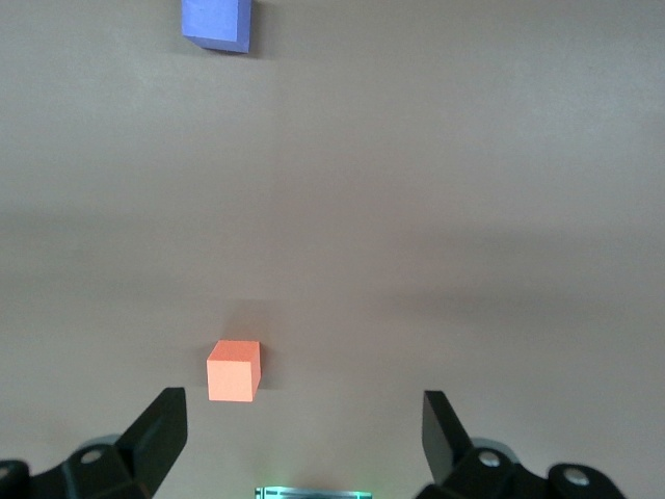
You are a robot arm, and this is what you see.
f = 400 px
> Relative move from jaws to the purple block @ <216, 21>? In centimeters, please. A rough figure will do.
I'd say 11 cm to the left, 27 cm up and 29 cm forward.
> quick check: the orange block @ <234, 370> left or right of the tool tip
From what I can see, left.
> How far to go forward till I'm level with the orange block @ <234, 370>? In centimeters, please. A rough figure will do.
36 cm in the pointing direction.
